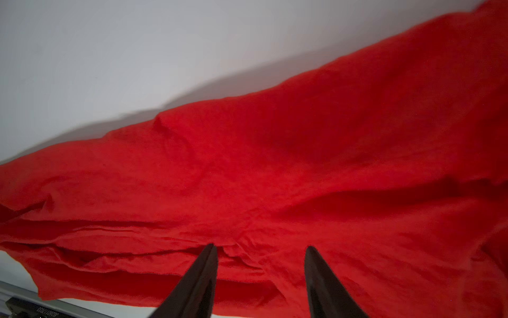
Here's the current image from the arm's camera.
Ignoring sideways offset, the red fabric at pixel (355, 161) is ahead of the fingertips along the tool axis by 48 mm.
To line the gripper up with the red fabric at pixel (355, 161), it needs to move 69 mm to the right.
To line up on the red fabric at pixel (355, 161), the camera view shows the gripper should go up.
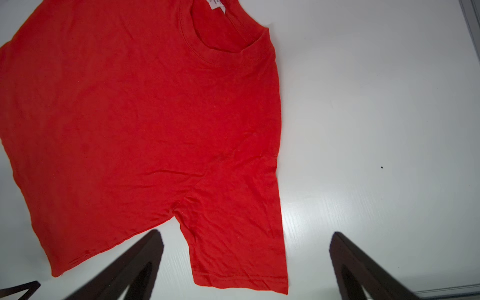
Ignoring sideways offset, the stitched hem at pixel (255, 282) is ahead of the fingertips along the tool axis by 92 mm.
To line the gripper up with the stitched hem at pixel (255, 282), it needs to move 21 mm to the right.
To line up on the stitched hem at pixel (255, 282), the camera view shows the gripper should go down.
